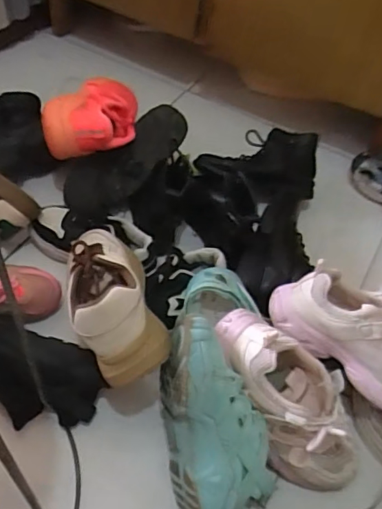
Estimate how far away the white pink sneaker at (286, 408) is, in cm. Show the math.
Edge pixels: (245, 309), (320, 491)
True size across the line of sight ≈ 22.0 cm
Apparent size = √((320 - 245)² + (491 - 309)²) = 197 px
Focal length ≈ 510 px
Depth = focal length × true size / apparent size = 510 × 22.0 / 197 = 57.0 cm
